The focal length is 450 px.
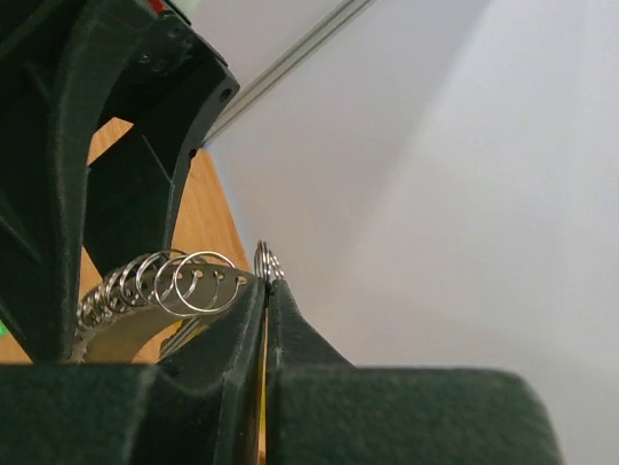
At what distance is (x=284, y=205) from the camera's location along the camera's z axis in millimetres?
934

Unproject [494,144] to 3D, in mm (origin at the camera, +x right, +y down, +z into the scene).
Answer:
(300, -142, 733)

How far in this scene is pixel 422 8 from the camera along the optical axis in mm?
824

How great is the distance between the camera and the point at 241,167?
39.70 inches

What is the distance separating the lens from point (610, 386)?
618 mm

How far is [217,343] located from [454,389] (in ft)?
0.21

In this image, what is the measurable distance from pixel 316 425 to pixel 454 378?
0.036ft

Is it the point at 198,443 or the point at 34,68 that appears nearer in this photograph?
the point at 198,443

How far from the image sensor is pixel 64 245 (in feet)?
0.44

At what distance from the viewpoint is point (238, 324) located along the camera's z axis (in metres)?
0.10

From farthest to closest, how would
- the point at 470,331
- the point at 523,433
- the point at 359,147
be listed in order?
1. the point at 359,147
2. the point at 470,331
3. the point at 523,433

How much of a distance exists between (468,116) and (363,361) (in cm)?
46.0

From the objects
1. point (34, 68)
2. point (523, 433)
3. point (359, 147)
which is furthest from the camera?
point (359, 147)

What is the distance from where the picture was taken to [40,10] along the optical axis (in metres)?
0.12

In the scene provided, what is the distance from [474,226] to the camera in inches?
28.96

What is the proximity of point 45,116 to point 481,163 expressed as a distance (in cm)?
71.2

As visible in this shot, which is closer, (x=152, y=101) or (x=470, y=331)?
(x=152, y=101)

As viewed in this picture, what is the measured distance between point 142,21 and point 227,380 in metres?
0.11

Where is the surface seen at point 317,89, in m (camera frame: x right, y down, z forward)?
(0.016, -0.297, 0.928)

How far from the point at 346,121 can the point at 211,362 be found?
843 mm

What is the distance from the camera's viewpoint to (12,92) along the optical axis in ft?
0.42

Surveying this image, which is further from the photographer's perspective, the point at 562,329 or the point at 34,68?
the point at 562,329

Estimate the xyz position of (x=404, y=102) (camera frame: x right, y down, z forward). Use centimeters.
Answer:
(17.3, -23.8, 82.3)
